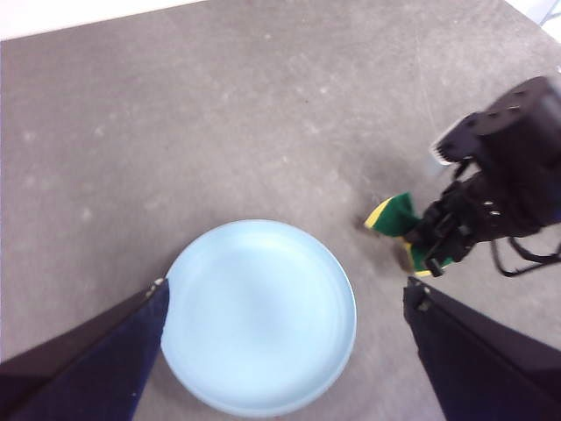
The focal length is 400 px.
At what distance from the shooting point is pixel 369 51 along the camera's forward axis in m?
0.722

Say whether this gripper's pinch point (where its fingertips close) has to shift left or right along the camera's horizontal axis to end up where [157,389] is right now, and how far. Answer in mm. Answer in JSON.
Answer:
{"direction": "left", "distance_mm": 27}

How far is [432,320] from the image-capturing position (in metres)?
0.094

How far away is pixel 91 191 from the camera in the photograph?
1.576 feet

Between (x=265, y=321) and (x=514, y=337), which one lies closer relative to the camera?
(x=514, y=337)

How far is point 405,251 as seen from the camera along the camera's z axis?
0.501 metres

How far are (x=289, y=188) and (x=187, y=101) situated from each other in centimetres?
20.7

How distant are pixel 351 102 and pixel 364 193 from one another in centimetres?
18.0

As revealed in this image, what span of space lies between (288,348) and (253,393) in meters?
0.056

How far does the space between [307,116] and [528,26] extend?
0.603 meters

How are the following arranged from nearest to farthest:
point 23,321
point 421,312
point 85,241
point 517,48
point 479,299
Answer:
1. point 421,312
2. point 23,321
3. point 85,241
4. point 479,299
5. point 517,48

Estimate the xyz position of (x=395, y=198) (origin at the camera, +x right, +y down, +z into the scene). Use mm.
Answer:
(135, -16, 497)

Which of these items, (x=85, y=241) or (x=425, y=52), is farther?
(x=425, y=52)

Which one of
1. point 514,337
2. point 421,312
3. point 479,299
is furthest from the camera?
point 479,299

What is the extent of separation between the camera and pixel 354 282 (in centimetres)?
46.7

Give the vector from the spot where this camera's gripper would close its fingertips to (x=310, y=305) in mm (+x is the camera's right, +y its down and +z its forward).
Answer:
(26, 77, 303)

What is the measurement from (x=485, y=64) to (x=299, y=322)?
0.627 m

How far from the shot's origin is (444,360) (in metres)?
0.080

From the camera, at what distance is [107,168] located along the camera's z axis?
1.647 feet

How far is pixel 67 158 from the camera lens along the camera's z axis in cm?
50.1

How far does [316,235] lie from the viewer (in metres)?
0.495

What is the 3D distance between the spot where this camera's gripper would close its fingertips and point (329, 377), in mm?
295

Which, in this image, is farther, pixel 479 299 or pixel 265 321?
pixel 479 299

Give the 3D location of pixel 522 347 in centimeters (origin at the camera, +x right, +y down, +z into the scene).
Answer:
(4.3, 2.5, 7.3)

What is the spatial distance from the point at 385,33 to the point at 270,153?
389 mm

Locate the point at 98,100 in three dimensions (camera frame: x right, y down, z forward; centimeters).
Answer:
(-26.4, -15.5, 56.0)

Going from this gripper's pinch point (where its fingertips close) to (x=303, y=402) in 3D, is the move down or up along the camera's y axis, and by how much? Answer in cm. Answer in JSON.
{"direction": "down", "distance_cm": 15.1}
